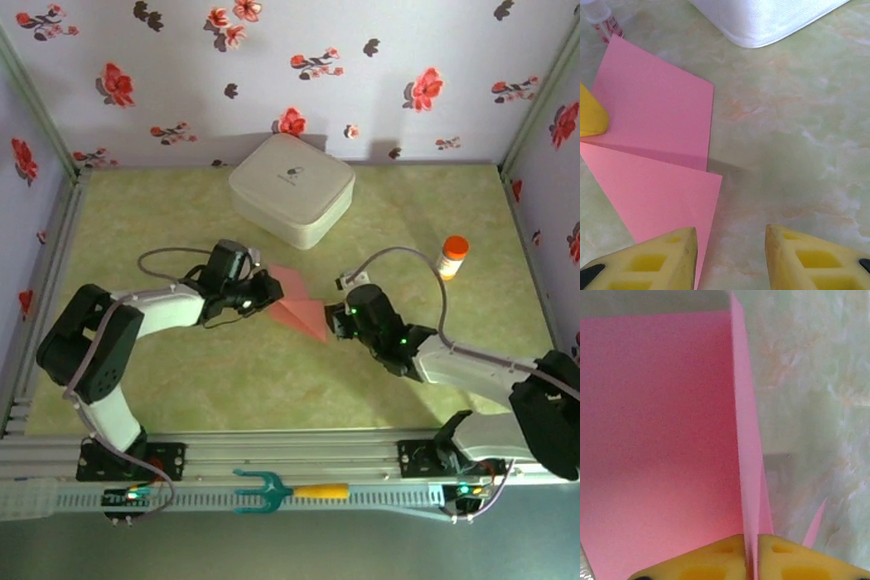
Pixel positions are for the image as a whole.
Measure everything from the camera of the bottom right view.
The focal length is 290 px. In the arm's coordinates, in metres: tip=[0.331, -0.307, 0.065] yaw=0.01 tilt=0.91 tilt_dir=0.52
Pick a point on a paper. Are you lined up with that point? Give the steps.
Paper: at (646, 425)
Spot straight below the gripper: (672, 498)
Gap right in the picture ≈ -0.011 m
Gap up in the picture ≈ 0.032 m
Picture right, in the arm's axes = (cos(yaw), sin(yaw)) = (cos(0.01), sin(0.01)) = (1.000, 0.010)
Picture up, in the arm's axes = (-sin(yaw), cos(yaw)) = (-0.010, 1.000)
Move = gap right × picture right + gap up × picture up = -0.011 × (1.000, 0.010) + 0.032 × (-0.010, 1.000) = (-0.011, 0.032) m
Goal = tip + move = (0.331, -0.307) + (-0.011, 0.032) = (0.320, -0.275) m
Length of the move = √((-0.011)² + 0.032²) = 0.034 m
Lined up (within 0.02 m)? 0.034 ≥ 0.02, so no
